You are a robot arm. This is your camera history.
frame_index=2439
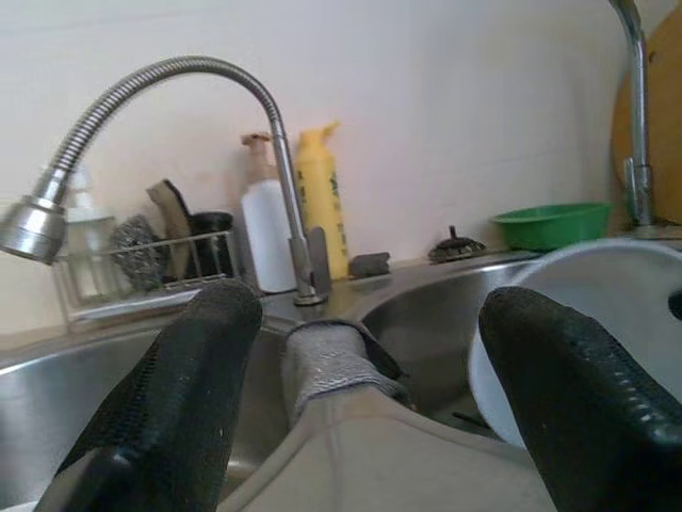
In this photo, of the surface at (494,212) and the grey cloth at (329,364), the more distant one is the surface at (494,212).
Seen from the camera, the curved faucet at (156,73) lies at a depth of 35 centimeters.
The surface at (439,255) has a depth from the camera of 55 centimeters.
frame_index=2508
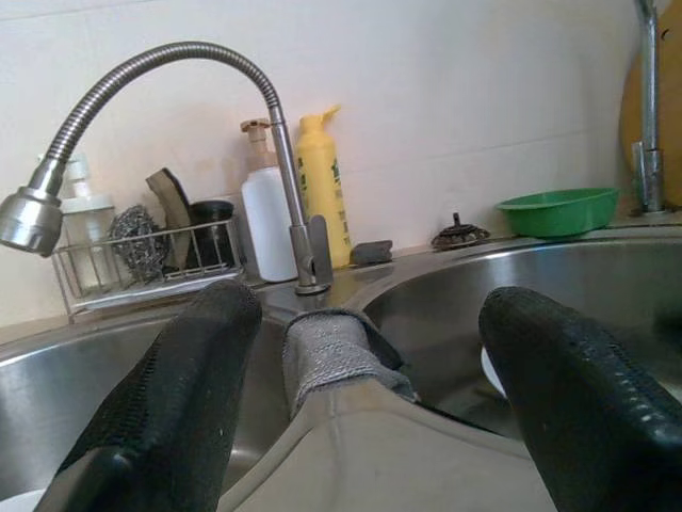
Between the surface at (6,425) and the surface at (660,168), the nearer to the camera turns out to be the surface at (6,425).
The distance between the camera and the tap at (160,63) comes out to 35 centimeters.
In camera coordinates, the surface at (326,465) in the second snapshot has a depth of 18 centimeters.
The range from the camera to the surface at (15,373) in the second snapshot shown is 40 centimeters.
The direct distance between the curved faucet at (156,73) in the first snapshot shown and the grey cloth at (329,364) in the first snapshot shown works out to 27 centimeters.
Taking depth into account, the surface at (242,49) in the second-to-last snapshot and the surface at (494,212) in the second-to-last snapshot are 39 centimeters apart.
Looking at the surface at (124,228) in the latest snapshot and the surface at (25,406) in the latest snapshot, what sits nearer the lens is the surface at (25,406) in the latest snapshot.
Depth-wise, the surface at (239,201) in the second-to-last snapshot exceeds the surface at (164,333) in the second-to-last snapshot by 45 centimeters.
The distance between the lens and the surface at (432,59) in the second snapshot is 55 centimeters.
